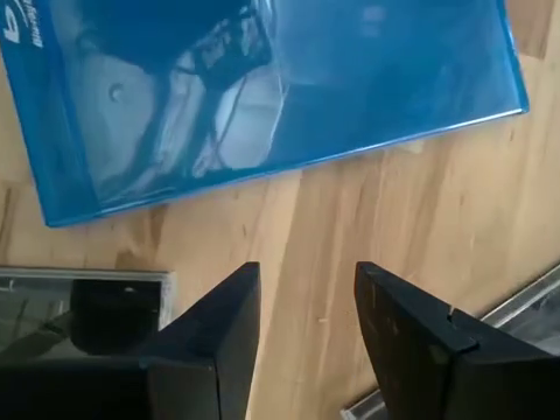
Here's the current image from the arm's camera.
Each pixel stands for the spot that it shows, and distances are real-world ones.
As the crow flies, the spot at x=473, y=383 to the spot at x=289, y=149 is 9.4 centimetres.
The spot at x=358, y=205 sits 13.9 centimetres from the camera.
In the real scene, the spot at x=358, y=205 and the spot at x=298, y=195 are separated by 2.3 centimetres, point to point.
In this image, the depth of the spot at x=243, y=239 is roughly 13.4 centimetres.
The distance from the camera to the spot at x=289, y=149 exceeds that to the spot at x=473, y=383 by 7.9 centimetres.
